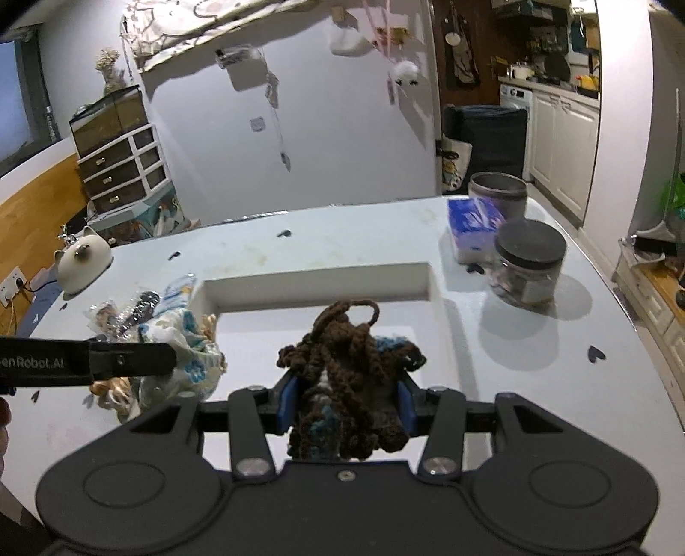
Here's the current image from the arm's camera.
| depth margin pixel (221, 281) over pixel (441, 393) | 33.7cm |
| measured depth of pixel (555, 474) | 4.6cm |
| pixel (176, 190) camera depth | 128.1cm |
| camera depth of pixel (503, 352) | 32.8cm |
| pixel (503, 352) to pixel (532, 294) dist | 9.0cm |
